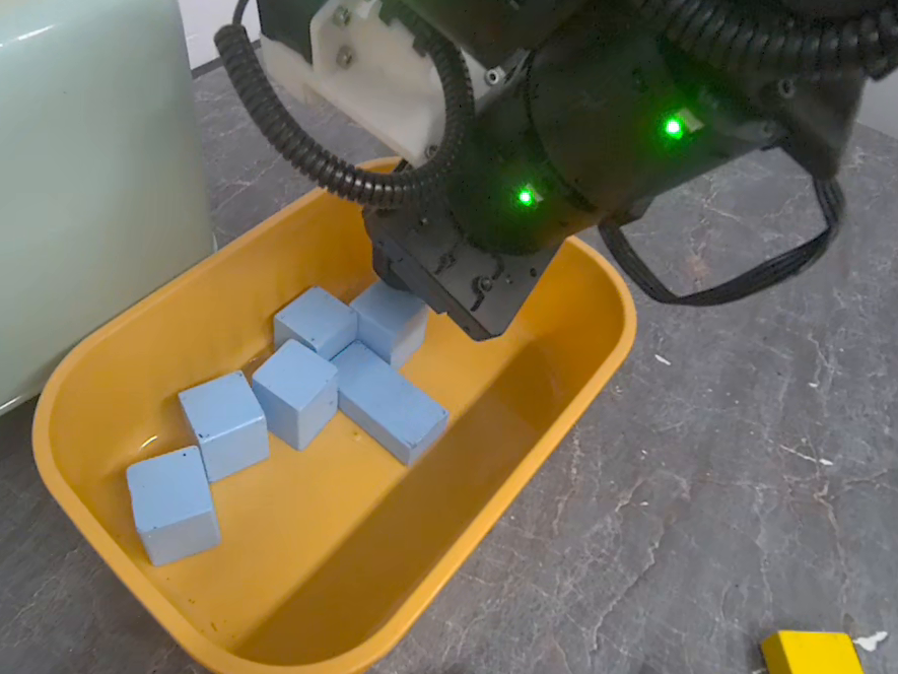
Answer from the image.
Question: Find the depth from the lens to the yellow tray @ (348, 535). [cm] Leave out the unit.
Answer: 29.7

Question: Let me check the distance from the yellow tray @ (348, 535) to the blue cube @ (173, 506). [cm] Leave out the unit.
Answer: 7.7

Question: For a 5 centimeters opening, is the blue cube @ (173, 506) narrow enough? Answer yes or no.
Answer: yes

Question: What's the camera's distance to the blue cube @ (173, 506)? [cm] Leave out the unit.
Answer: 26.7

